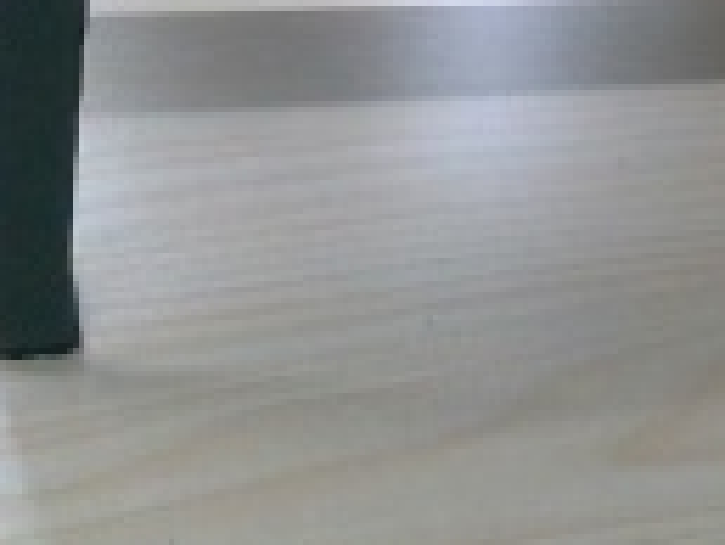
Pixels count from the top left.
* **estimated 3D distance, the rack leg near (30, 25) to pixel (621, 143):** 8.8 inches
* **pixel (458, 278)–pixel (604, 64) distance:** 7.4 inches
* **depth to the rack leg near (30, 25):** 9.2 inches
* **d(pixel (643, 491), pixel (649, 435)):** 0.7 inches
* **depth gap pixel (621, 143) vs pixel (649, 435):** 5.5 inches
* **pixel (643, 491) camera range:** 9.6 inches
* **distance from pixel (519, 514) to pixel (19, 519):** 3.6 inches
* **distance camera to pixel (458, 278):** 12.2 inches
